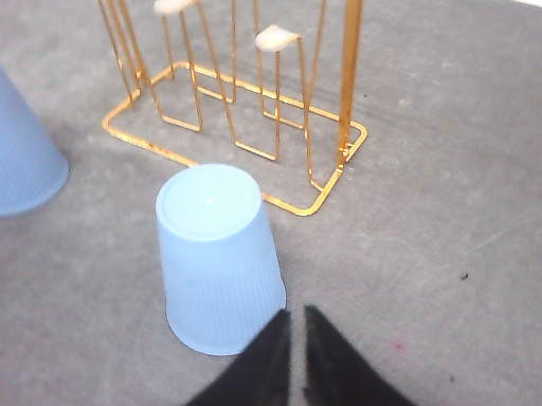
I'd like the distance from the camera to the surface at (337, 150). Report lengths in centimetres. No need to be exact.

About 44 cm.

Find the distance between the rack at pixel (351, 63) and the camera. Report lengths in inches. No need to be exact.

It's roughly 13 in from the lens.

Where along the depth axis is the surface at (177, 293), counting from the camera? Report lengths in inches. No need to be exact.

About 11 in from the camera.

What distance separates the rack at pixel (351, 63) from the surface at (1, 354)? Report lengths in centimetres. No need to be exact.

Best guess: 30 cm.

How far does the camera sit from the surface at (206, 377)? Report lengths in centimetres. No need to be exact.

It's 30 cm away.

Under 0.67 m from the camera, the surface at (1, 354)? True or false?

True.

